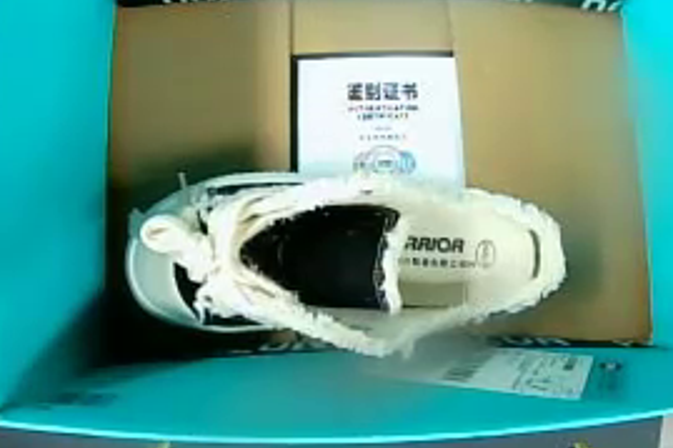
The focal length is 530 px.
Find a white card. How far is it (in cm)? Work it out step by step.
Pixel: (369, 113)
Endpoints: (296, 120), (459, 120)
Apparent size = 459 − 296 = 163 px
Physical size ≈ 11.1 cm
Depth = focal length × physical size / apparent size = 530 × 11.1 / 163 = 36.1 cm
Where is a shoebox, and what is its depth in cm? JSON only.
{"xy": [141, 41], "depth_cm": 33.9}
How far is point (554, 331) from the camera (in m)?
0.344
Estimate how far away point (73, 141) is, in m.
0.291
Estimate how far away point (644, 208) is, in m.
0.345
